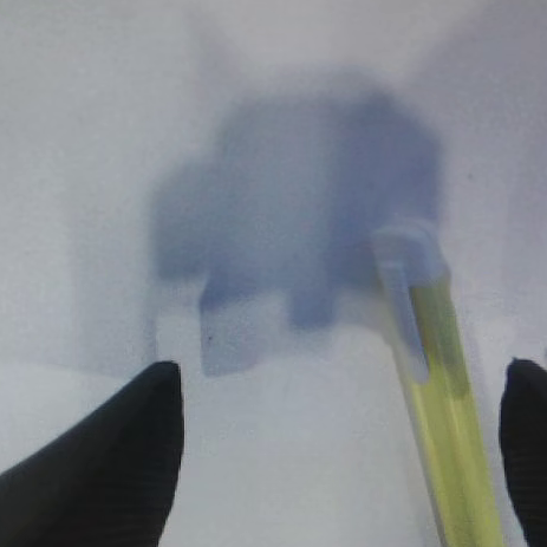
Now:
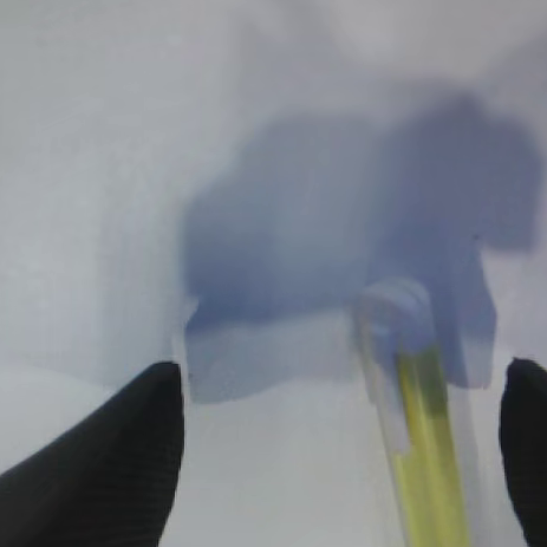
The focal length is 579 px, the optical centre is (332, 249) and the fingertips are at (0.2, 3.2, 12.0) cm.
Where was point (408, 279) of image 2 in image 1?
[412, 218]
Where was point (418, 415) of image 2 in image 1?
[434, 344]
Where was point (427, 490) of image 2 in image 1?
[445, 420]
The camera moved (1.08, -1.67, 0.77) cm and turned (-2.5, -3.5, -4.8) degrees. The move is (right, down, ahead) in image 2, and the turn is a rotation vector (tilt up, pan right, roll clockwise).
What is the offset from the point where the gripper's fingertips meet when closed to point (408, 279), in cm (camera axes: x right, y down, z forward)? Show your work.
In image 1: (412, 218)
Lens distortion: small
Without the rotation = (412, 218) rotated by (2.5, 3.5, 4.8) degrees = (452, 201)
Parallax in y = 201 - 279 = -78 px
Pixels from centre = 201 - 249 = -48 px
Depth = (focal length · move down - pixels from centre · move ahead) / parallax = (579 · (-1.67) - (-48) · 0.77) / (-78) = (-966.93 - (-36.96)) / (-78) = -929.97 / (-78) = 11.9 cm
Right of the camera = (x - centre x) · depth / focal length = (408 - 332) · 11.9 / 579 = 1.6 cm
Down from the camera = (y - centre y) · depth / focal length = (279 - 249) · 11.9 / 579 = 0.6 cm
Offset = (right, down, depth) - fingertips = (1.6, 0.6, 11.9) - (0.2, 3.2, 12.0) = (1.4, -2.6, -0.1) cm
Would closing now pinch that exact spot? no
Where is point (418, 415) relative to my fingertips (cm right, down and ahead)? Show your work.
In image 1: (434, 344)
Lens distortion: small
Without the rotation = (434, 344) rotated by (2.5, 3.5, 4.8) degrees = (463, 329)
Parallax in y = 329 - 415 = -86 px
Pixels from centre = 329 - 249 = 80 px
Depth = (focal length · move down - pixels from centre · move ahead) / parallax = (579 · (-1.67) - 80 · 0.77) / (-86) = (-966.93 - 61.6) / (-86) = -1028.53 / (-86) = 12.0 cm
Right of the camera = (x - centre x) · depth / focal length = (418 - 332) · 12.0 / 579 = 1.8 cm
Down from the camera = (y - centre y) · depth / focal length = (415 - 249) · 12.0 / 579 = 3.4 cm
Offset = (right, down, depth) - fingertips = (1.8, 3.4, 12.0) - (0.2, 3.2, 12.0) = (1.6, 0.2, 0.0) cm
Would closing now pinch that exact spot? yes
